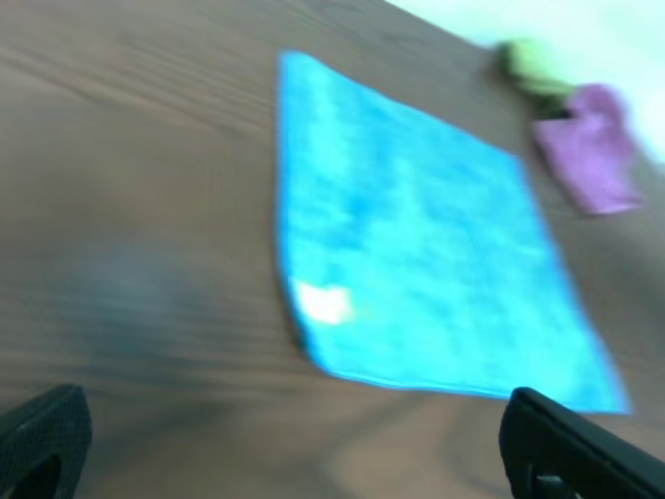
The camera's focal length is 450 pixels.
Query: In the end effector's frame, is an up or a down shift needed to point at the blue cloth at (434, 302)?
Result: Shift down.
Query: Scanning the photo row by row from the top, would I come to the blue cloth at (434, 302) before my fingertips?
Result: Yes.
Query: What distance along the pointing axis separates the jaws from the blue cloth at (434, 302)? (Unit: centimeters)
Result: About 20.8 cm, forward only.
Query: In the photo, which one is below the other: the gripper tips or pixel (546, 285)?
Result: In the photo, the gripper tips are below pixel (546, 285).
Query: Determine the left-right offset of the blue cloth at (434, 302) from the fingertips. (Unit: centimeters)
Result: My estimate is 10.5 cm right.
